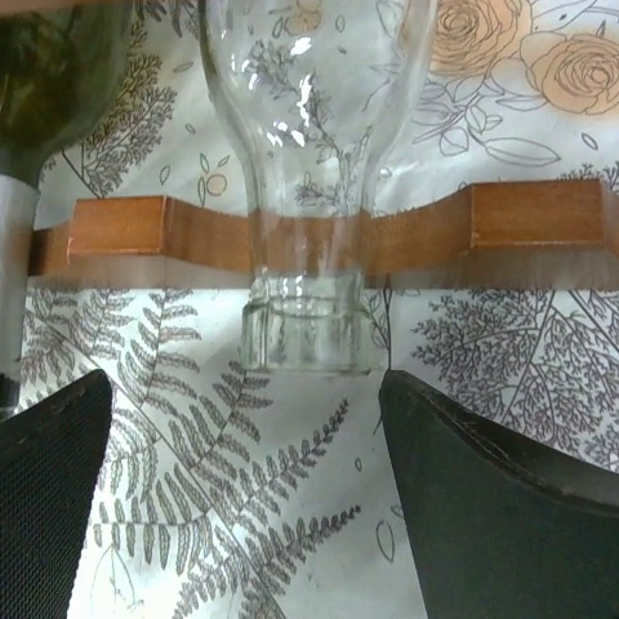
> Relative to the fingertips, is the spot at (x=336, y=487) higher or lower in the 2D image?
lower
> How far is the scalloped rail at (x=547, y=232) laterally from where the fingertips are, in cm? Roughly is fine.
6cm right
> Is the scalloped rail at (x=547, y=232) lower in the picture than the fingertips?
no
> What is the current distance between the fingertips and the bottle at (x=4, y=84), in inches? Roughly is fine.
4in
